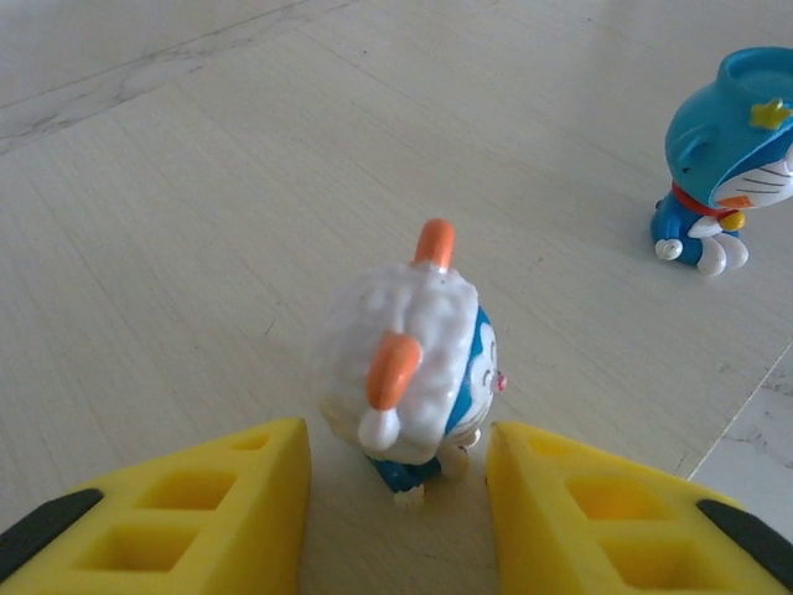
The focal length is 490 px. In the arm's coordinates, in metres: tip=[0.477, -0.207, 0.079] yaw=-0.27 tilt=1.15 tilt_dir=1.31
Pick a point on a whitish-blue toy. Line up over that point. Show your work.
Whitish-blue toy: at (403, 372)
Spot straight below the gripper: (399, 446)
Error right in the picture: about 0.002 m
Error up in the picture: about -0.003 m
Picture right, in the arm's axes = (cos(yaw), sin(yaw)) = (cos(-0.27), sin(-0.27)) = (0.964, -0.267)
Picture up, in the arm's axes = (-sin(yaw), cos(yaw)) = (0.267, 0.964)
Move = error right * picture right + error up * picture up = 0.002 * (0.964, -0.267) + (-0.003) * (0.267, 0.964) = (0.001, -0.003) m
Target = tip + move = (0.477, -0.207) + (0.001, -0.003) = (0.478, -0.210) m
Distance to move = sqrt(0.001^2 + (-0.003)^2) = 0.003 m
Lined up before moving (within 0.02 m)? 0.003 < 0.02, so yes
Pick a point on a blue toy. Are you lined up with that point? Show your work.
Blue toy: at (725, 161)
Spot straight below the gripper: (399, 446)
Error right in the picture: about 0.065 m
Error up in the picture: about 0.046 m
Picture right, in the arm's axes = (cos(yaw), sin(yaw)) = (cos(-0.27), sin(-0.27)) = (0.964, -0.267)
Picture up, in the arm's axes = (-sin(yaw), cos(yaw)) = (0.267, 0.964)
Move = error right * picture right + error up * picture up = 0.065 * (0.964, -0.267) + 0.046 * (0.267, 0.964) = (0.075, 0.027) m
Target = tip + move = (0.477, -0.207) + (0.075, 0.027) = (0.552, -0.180) m
Distance to move = sqrt(0.075^2 + 0.027^2) = 0.080 m
Lined up (within 0.02 m)? 0.080 >= 0.02, so no
